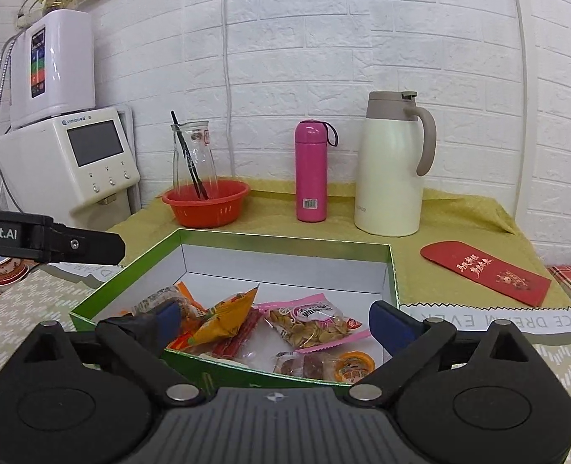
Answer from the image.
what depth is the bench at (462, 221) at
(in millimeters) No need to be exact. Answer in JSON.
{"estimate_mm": 579}
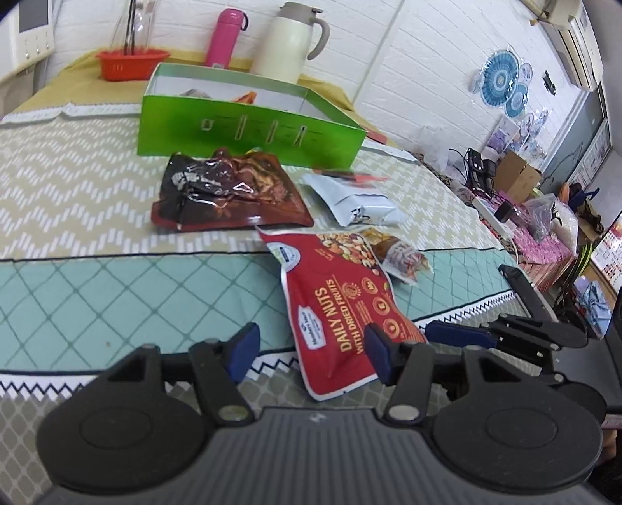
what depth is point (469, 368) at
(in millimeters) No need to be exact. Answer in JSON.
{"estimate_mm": 74}
